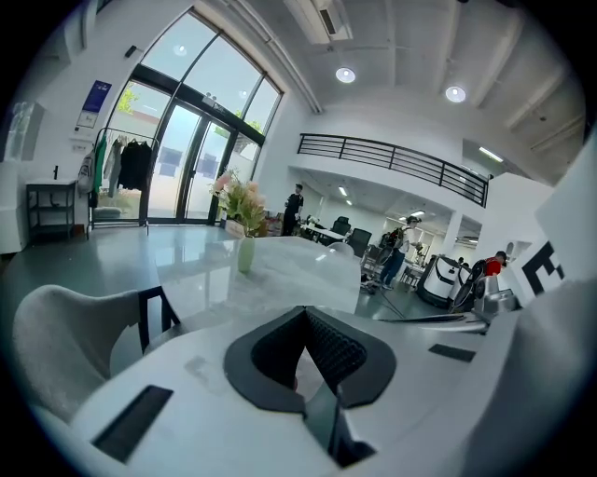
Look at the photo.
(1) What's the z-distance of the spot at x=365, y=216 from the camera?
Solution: 608.5 cm
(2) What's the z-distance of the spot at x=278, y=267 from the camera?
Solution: 57.9 cm
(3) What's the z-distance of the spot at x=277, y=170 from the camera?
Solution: 405.1 cm
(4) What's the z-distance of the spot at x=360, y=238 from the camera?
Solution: 331.1 cm
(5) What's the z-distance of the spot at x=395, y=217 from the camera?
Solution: 584.9 cm
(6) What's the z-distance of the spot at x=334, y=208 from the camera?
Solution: 667.2 cm
